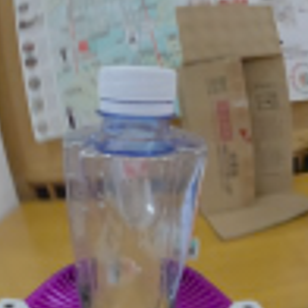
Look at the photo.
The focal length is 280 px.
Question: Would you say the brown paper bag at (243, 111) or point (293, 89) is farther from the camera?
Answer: I'd go with point (293, 89).

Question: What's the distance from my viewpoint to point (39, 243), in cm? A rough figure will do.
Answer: Point (39, 243) sits about 51 cm away.

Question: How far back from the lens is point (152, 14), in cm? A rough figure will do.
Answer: I'd say 66 cm.

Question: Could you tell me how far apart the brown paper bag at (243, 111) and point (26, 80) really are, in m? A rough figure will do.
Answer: My estimate is 0.60 m.

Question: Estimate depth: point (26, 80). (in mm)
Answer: About 727 mm from the camera.

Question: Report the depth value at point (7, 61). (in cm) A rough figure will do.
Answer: Roughly 73 cm from the viewpoint.

